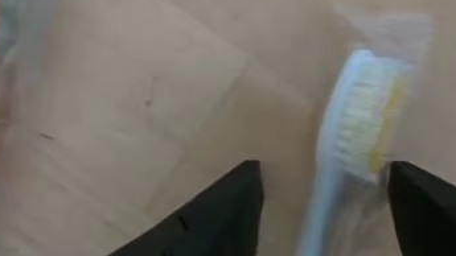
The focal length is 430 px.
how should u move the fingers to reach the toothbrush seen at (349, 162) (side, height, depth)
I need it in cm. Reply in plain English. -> To get to the toothbrush seen at (349, 162): 0.5 centimetres to the right, 1.0 centimetres up and 1.0 centimetres back.
